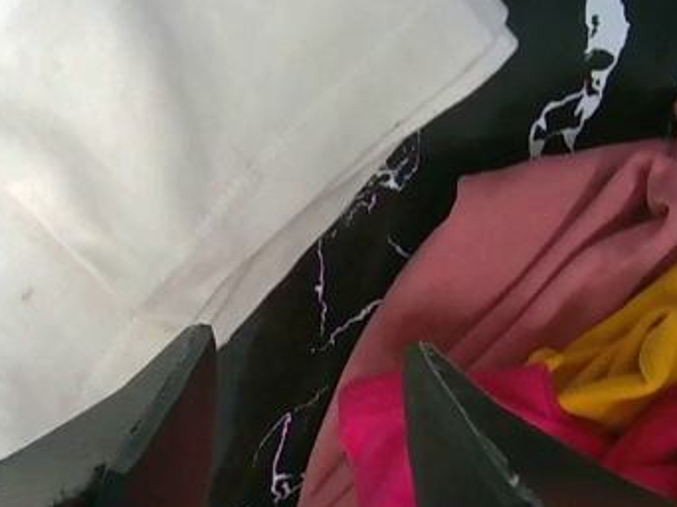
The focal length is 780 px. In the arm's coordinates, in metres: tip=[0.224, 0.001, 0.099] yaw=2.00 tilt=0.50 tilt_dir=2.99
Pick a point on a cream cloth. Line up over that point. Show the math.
Cream cloth: pixel (50, 48)
Spot straight below the gripper: (226, 201)
Offset right in the picture ≈ -0.041 m
Offset up in the picture ≈ 0.045 m
Picture right, in the arm's axes = (cos(yaw), sin(yaw)) = (cos(2.00), sin(2.00)) = (-0.416, 0.909)
Picture up, in the arm's axes = (-sin(yaw), cos(yaw)) = (-0.909, -0.416)
Move = offset right × picture right + offset up × picture up = -0.041 × (-0.416, 0.909) + 0.045 × (-0.909, -0.416) = (-0.024, -0.056) m
Goal = tip + move = (0.224, 0.001) + (-0.024, -0.056) = (0.200, -0.055) m
Length of the move = √((-0.024)² + (-0.056)²) = 0.061 m
Lined up to begin with (within 0.02 m)? 0.061 ≥ 0.02, so no
